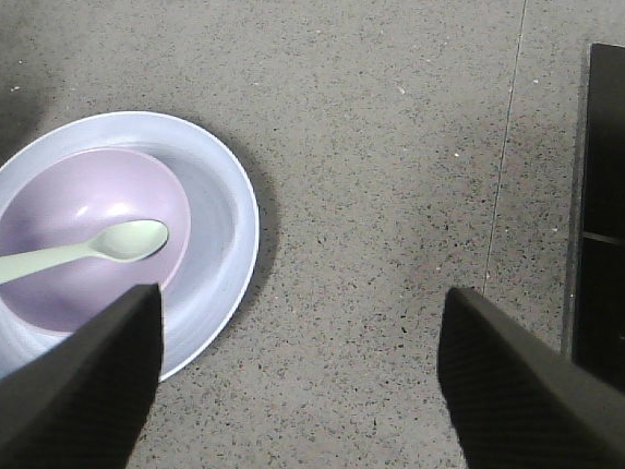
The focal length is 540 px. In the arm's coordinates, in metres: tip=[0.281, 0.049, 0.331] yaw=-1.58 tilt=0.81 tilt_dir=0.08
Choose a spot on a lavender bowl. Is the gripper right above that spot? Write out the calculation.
Lavender bowl: at (94, 190)
Going straight down, the gripper lands at: (334, 402)
Offset right in the image ~ -0.179 m
Offset up in the image ~ 0.148 m
Image right, in the arm's axes = (cos(yaw), sin(yaw)) = (cos(-1.58), sin(-1.58)) = (-0.009, -1.000)
Image up, in the arm's axes = (-sin(yaw), cos(yaw)) = (1.000, -0.009)
Move = offset right * image right + offset up * image up = -0.179 * (-0.009, -1.000) + 0.148 * (1.000, -0.009) = (0.150, 0.178) m
Target = tip + move = (0.281, 0.049) + (0.150, 0.178) = (0.431, 0.227) m
Length of the move = sqrt(0.150**2 + 0.178**2) = 0.233 m
Lined up (within 0.02 m)? 0.233 >= 0.02, so no
